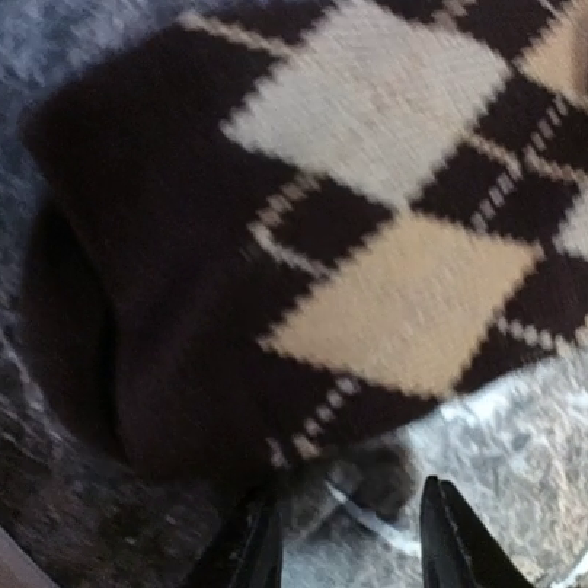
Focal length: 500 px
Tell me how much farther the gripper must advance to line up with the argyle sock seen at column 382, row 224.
1.5cm

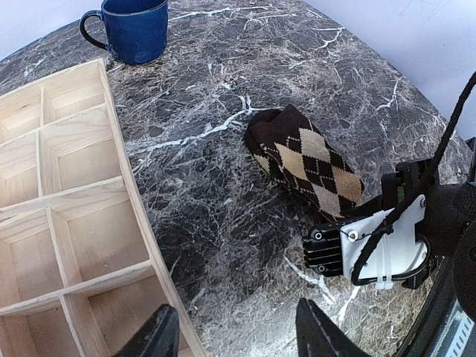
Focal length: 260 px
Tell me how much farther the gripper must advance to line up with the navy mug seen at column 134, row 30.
24.8cm

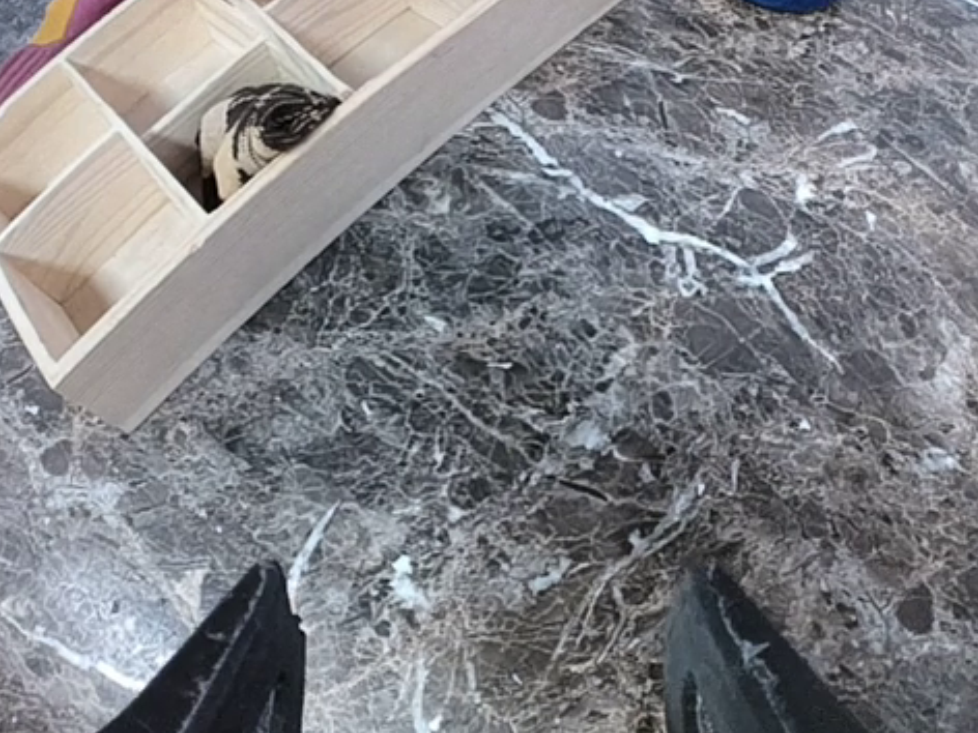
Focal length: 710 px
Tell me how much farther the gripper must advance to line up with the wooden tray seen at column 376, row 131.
20.2cm

